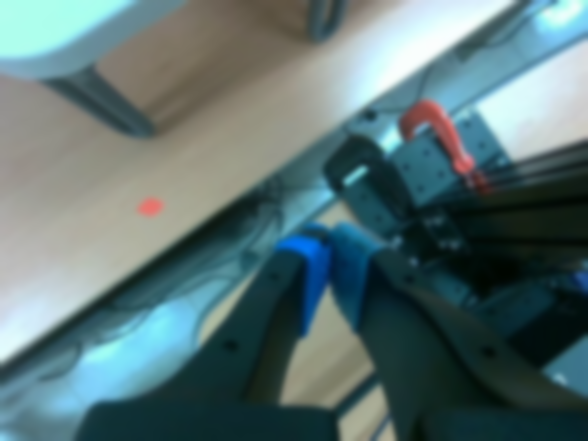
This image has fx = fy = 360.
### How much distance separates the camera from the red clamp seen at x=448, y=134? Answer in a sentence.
The camera is separated from the red clamp seen at x=448, y=134 by 40.5 cm.

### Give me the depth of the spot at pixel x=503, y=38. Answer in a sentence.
The spot at pixel x=503, y=38 appears at a camera distance of 125.5 cm.

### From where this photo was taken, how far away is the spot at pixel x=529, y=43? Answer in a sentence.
The distance from the camera to the spot at pixel x=529, y=43 comes out to 126.3 cm.

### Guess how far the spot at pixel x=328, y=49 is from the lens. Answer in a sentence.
Seen from the camera, the spot at pixel x=328, y=49 lies at a depth of 43.7 cm.

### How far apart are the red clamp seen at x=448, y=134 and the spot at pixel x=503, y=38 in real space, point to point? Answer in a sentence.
The 3D distance between the red clamp seen at x=448, y=134 and the spot at pixel x=503, y=38 comes to 116.0 cm.

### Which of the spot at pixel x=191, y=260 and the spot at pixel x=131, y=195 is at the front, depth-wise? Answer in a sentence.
In the comparison between the spot at pixel x=191, y=260 and the spot at pixel x=131, y=195, the closer to the camera is the spot at pixel x=131, y=195.

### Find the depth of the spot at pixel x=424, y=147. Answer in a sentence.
The spot at pixel x=424, y=147 is at a depth of 42.0 cm.

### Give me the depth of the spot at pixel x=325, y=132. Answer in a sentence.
The spot at pixel x=325, y=132 has a depth from the camera of 43.7 cm.

